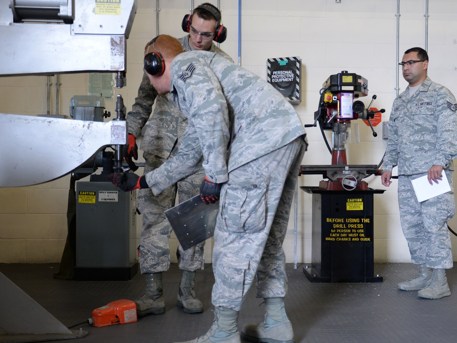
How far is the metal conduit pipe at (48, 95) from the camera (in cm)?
358.0
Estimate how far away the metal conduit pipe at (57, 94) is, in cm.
359.0
